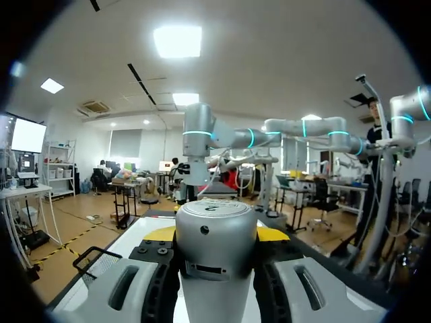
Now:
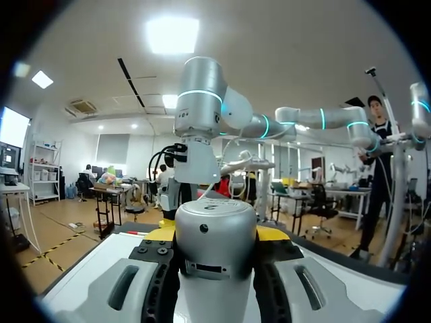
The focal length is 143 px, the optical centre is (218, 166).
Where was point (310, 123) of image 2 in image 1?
[292, 132]
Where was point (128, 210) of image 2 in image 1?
[143, 201]
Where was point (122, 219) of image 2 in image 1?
[137, 210]
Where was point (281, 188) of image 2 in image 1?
[285, 181]
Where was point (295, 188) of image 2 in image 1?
[302, 181]
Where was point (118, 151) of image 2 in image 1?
[131, 146]
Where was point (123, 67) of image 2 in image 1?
[133, 71]
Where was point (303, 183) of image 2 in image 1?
[309, 176]
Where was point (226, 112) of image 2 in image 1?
[215, 139]
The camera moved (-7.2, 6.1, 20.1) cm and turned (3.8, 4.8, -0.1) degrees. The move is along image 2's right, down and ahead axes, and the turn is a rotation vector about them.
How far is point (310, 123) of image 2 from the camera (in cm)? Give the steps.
In image 1: (292, 132)
Lens distortion: too large to triangulate
Depth ≈ 54.1 cm
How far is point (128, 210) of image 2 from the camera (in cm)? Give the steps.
In image 1: (143, 201)
Lens distortion: too large to triangulate
Depth ≈ 183.0 cm
